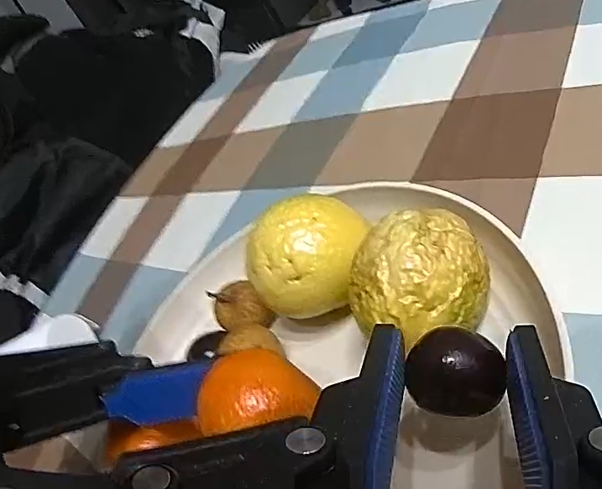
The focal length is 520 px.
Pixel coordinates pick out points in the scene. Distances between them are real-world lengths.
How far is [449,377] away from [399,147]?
19.0 centimetres

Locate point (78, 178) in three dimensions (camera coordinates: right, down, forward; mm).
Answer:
(-314, -84, 665)

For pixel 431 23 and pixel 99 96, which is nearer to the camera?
pixel 431 23

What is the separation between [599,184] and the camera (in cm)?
18.7

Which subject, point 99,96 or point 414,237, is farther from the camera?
point 99,96

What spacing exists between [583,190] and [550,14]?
17.5 centimetres

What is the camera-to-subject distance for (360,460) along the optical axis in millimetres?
78

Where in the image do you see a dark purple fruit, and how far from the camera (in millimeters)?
(457, 372), 116 millimeters

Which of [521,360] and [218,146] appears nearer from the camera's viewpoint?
[521,360]

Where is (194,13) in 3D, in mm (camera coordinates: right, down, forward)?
(-234, -441, 936)

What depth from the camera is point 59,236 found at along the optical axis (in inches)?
26.48

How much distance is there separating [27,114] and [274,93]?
1.626 feet

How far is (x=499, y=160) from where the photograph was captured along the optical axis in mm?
231

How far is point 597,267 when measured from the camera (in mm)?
166

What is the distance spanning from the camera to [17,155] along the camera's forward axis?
0.680 metres

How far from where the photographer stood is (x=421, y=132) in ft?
0.926

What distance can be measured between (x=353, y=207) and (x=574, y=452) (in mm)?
167

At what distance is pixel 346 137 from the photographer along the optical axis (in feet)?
1.065
